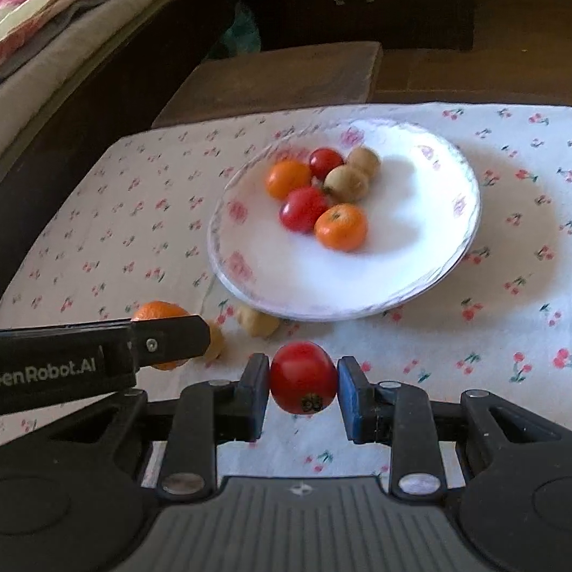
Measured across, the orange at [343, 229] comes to 3 centimeters.
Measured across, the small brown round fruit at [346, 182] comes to 3 centimeters.
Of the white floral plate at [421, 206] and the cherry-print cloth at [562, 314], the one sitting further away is the white floral plate.
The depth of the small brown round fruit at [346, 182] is 28 centimeters.
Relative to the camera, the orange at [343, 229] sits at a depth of 26 centimeters.
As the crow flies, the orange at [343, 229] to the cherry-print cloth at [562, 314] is 15 centimeters.
